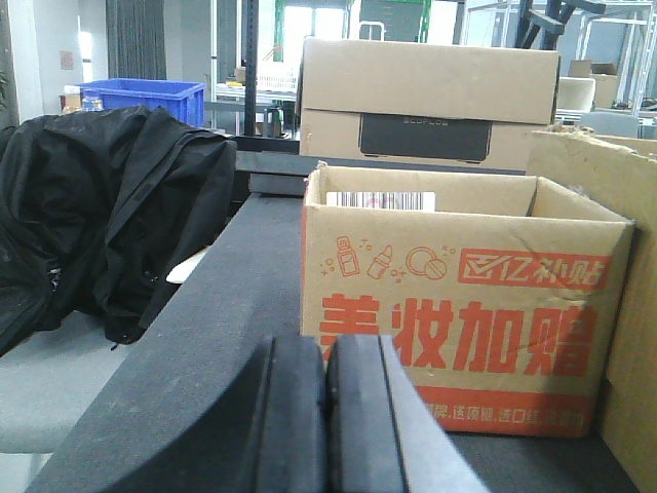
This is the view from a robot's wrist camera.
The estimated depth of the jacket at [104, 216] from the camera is 107.8 cm.
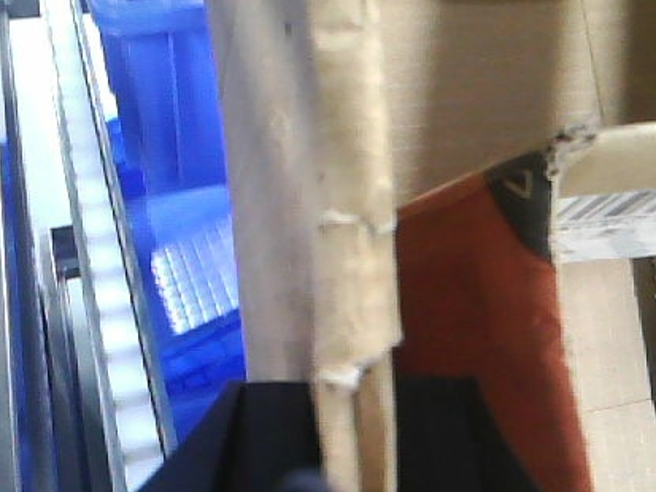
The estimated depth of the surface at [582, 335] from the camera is 30.3 cm.
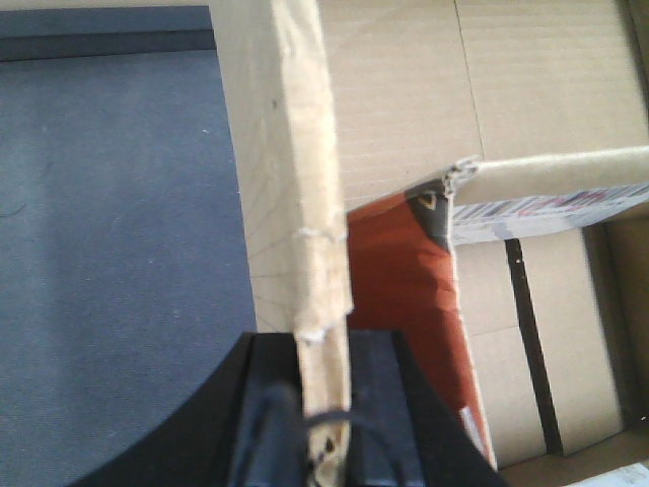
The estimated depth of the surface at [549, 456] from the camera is 28.4 cm.
